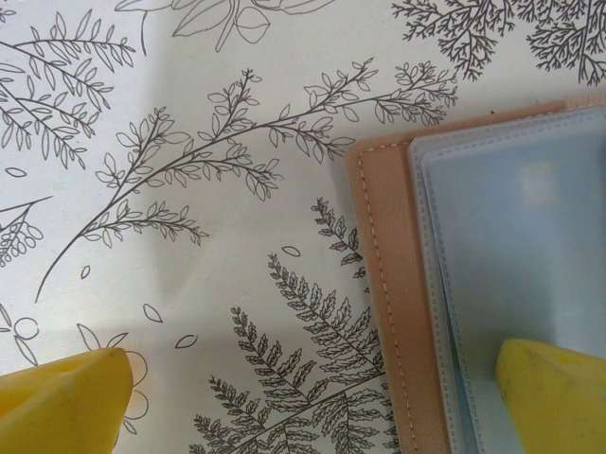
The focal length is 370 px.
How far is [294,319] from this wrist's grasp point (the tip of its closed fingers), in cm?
1.3

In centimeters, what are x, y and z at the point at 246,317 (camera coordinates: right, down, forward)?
(-1.7, 2.5, 10.3)

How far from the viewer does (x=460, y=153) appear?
90 mm

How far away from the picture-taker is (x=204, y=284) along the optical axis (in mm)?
103

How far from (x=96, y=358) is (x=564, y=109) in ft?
0.439

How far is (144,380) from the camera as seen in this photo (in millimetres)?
104

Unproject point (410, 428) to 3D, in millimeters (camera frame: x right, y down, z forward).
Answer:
(29, 56, 102)

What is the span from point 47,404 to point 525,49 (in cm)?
13.8

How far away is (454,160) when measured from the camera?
9.0 cm

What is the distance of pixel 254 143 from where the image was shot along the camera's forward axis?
0.332ft

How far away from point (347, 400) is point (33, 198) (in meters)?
0.105

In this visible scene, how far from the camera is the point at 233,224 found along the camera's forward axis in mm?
102

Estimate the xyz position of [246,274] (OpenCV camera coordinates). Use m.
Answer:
(-0.017, 0.013, 0.102)

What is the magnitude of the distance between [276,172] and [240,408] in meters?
0.067

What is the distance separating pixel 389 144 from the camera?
95mm

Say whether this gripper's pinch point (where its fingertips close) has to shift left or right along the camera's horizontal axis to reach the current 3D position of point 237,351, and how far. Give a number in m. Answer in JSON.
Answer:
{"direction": "left", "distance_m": 0.021}

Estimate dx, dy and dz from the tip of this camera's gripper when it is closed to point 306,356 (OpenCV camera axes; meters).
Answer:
(-0.002, 0.002, 0.009)

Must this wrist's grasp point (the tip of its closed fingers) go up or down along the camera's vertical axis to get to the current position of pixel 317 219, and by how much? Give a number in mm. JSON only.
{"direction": "up", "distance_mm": 36}

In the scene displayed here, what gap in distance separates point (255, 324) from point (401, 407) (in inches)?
1.82

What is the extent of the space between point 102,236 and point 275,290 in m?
0.051

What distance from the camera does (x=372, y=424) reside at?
0.103 m

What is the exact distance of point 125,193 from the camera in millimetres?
102
